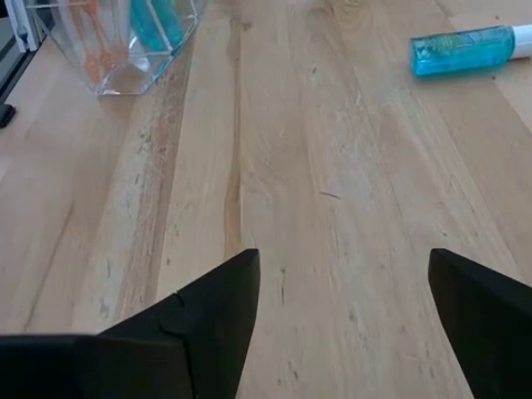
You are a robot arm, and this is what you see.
Suppose the cup leans over sideways onto the white cap near (528, 41). Which side of the cup should be propped, right or left, camera's view?
right
Would pushing the white cap near (528, 41) away from the cup send it rightward in this image?
yes
